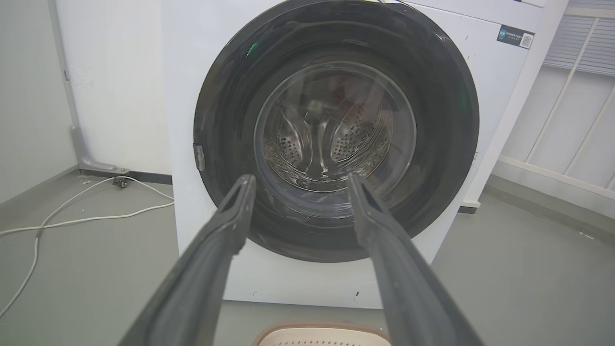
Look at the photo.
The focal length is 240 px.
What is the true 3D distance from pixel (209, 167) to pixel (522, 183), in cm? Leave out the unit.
197.4

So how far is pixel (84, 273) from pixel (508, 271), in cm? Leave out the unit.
146.5

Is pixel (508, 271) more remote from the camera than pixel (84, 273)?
yes

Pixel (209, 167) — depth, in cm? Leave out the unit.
42.1

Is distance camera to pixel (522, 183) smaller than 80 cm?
no

